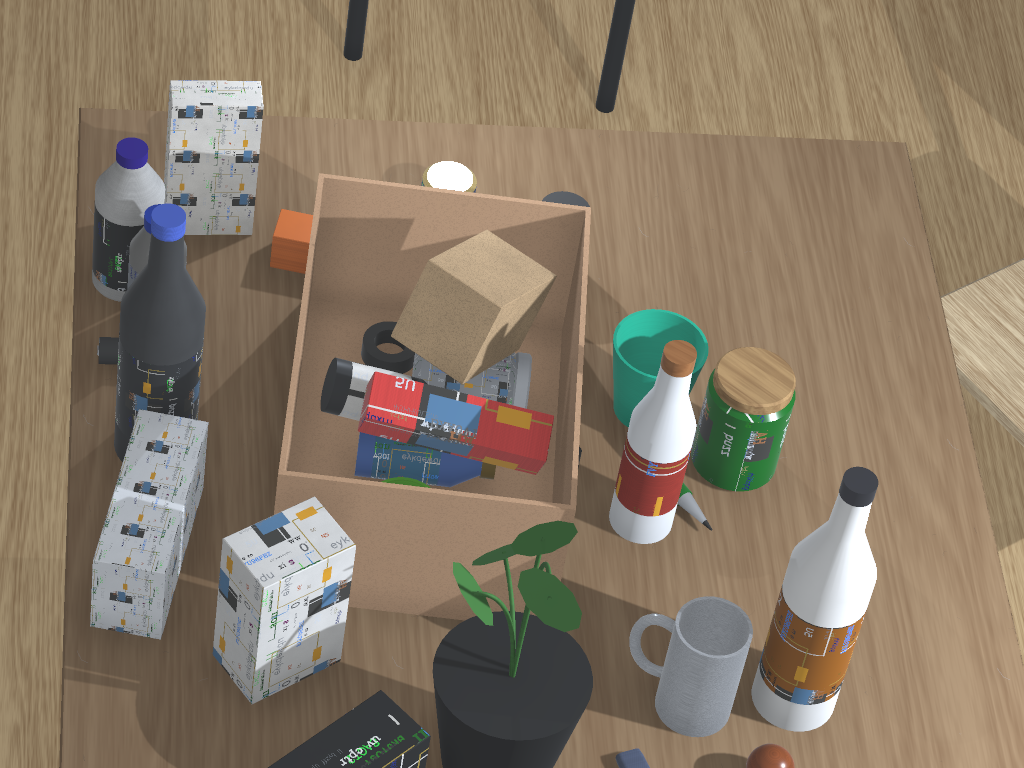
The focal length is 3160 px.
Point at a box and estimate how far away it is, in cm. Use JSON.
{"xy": [456, 423], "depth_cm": 285.7}
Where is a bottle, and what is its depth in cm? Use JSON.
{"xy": [819, 613], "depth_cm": 270.5}
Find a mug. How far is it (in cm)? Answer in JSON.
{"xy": [698, 663], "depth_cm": 273.4}
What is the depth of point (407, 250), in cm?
305.3
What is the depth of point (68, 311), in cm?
425.1
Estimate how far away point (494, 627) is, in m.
2.707
